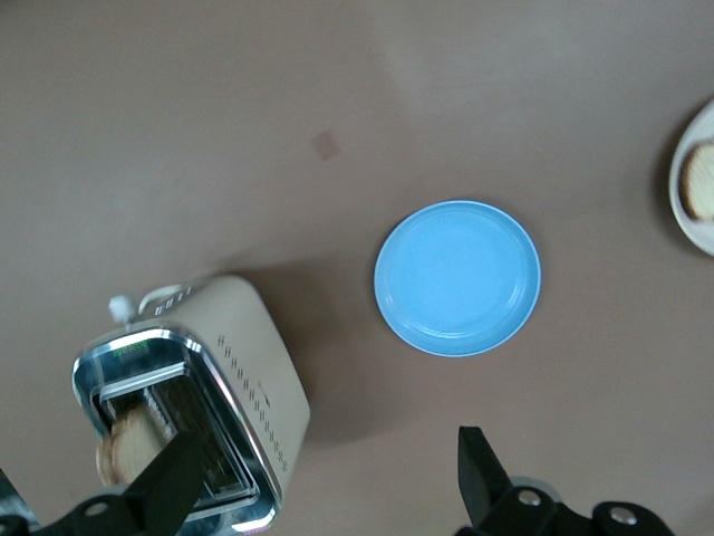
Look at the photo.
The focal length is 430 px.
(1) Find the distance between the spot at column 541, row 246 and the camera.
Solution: 531 millimetres
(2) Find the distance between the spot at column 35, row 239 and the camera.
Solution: 574 millimetres
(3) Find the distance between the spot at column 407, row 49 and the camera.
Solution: 480 millimetres
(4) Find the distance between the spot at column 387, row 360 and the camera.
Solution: 588 millimetres
